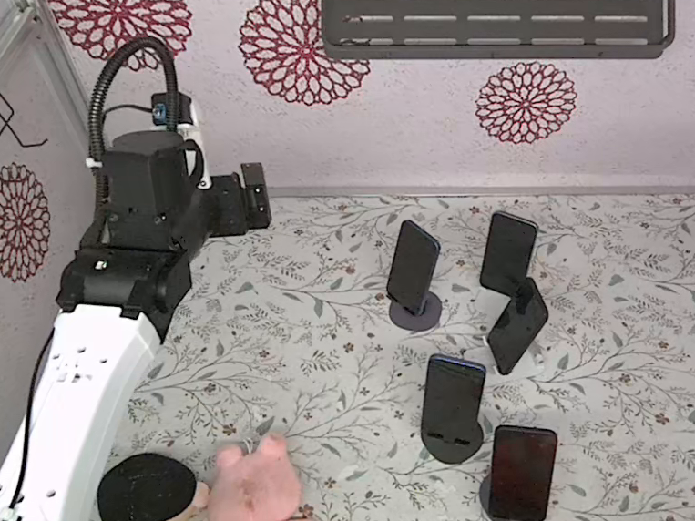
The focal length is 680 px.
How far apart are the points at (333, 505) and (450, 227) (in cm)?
51.5
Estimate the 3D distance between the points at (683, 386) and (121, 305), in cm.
80.2
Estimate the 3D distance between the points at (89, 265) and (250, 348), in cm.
52.3
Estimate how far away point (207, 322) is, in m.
1.060
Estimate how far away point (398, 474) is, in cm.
90.6
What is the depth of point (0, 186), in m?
0.938
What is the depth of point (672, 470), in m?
0.909
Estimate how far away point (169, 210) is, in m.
0.570
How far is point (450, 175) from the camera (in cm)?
126.9
